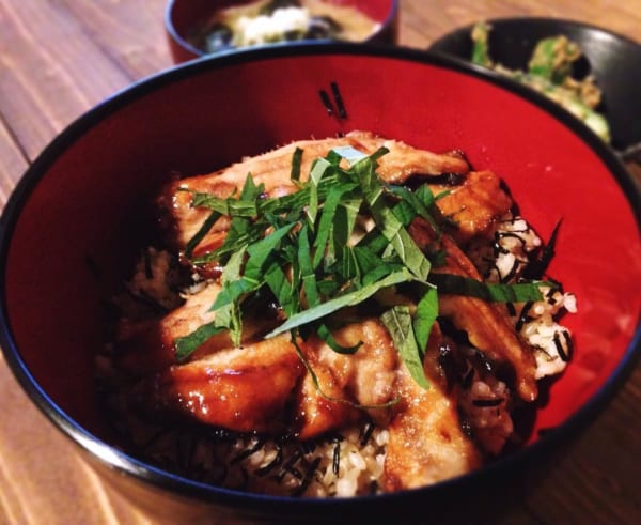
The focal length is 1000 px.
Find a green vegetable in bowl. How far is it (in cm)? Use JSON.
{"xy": [550, 76], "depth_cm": 38.8}
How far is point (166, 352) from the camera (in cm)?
23.7
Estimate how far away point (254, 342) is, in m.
0.234
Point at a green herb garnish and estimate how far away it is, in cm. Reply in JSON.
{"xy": [332, 257], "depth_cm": 23.6}
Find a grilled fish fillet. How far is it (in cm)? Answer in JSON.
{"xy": [282, 172], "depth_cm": 26.2}
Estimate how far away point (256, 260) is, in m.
0.237
